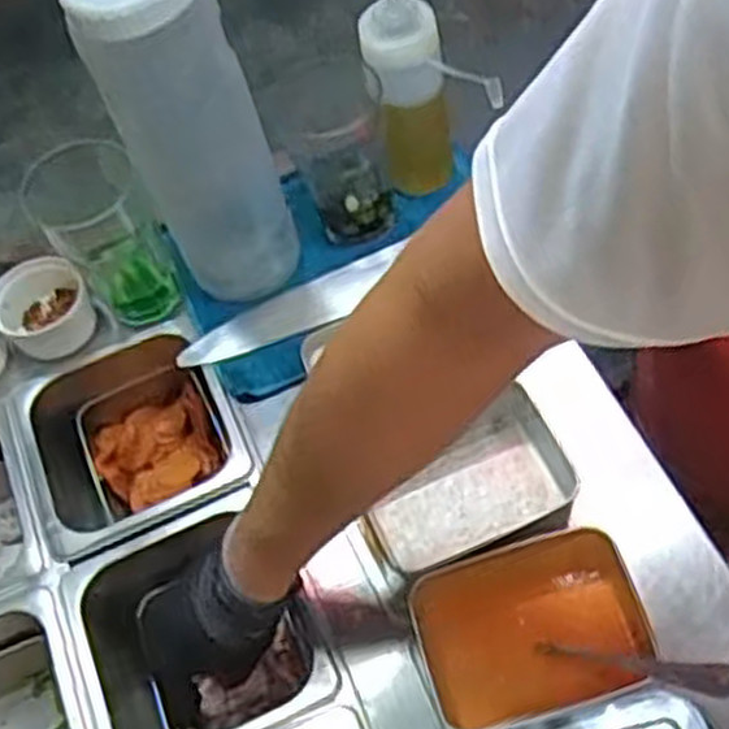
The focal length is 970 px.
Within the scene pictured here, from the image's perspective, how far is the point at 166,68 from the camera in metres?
0.646

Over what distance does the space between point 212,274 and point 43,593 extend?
27.2 cm

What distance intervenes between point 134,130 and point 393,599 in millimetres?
366

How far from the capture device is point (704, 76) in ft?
0.855

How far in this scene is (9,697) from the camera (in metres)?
0.745

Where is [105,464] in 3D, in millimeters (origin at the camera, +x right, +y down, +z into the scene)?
(-209, 82, 799)

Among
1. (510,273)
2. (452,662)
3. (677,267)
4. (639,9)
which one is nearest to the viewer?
(639,9)

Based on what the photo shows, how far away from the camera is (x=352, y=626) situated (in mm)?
664

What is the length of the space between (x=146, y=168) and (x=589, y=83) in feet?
1.565

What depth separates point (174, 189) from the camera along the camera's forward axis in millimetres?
753

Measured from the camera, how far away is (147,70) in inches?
25.22

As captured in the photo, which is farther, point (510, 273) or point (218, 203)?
point (218, 203)

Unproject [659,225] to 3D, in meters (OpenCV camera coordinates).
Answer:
(0.097, -0.046, 0.316)

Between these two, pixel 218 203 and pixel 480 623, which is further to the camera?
pixel 218 203

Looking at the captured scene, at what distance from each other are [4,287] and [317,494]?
423 mm

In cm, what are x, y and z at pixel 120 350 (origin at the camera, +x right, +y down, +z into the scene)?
(-19.9, -1.1, 81.2)

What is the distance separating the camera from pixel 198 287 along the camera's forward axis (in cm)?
82.0

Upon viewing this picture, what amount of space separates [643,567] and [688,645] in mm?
57

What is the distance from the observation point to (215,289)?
792mm

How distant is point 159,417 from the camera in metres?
0.836

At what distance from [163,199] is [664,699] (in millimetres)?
505

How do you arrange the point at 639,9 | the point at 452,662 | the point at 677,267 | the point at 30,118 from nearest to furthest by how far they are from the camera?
the point at 639,9, the point at 677,267, the point at 452,662, the point at 30,118

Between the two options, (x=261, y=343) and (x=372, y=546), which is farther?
(x=261, y=343)
